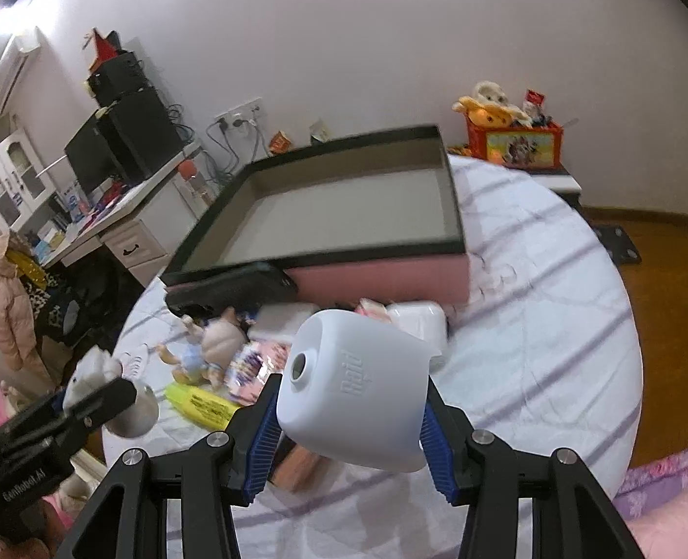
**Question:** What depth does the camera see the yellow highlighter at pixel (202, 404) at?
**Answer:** It's roughly 7.7 inches from the lens.

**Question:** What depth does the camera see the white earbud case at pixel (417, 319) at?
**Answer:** It's roughly 7.3 inches from the lens.

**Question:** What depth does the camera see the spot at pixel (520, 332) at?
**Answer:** It's roughly 6.9 inches from the lens.

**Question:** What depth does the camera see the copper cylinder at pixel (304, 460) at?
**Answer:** It's roughly 5.4 inches from the lens.

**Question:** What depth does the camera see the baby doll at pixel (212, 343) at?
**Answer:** It's roughly 8.4 inches from the lens.

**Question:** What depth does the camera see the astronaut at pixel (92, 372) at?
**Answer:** It's roughly 4.7 inches from the lens.

